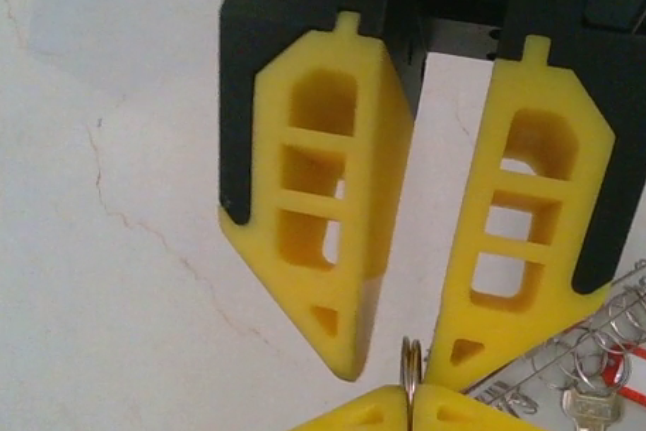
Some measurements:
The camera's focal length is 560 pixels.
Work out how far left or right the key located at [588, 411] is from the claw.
0.078 meters to the right

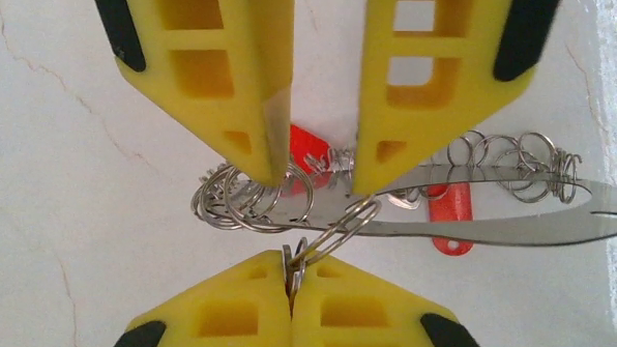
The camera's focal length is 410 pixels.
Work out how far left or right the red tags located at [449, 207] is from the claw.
0.087 meters to the right

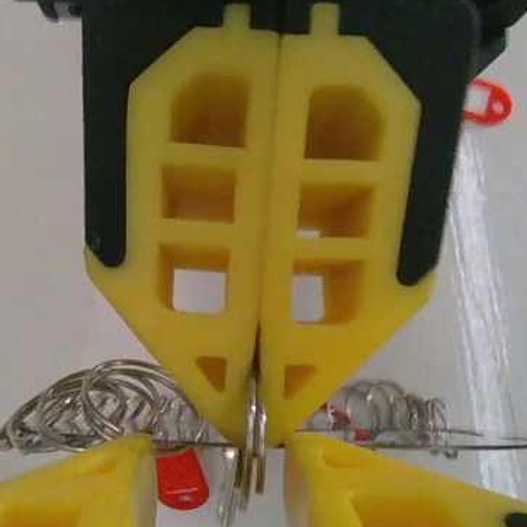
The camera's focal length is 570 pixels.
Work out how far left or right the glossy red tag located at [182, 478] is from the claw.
0.014 meters to the left

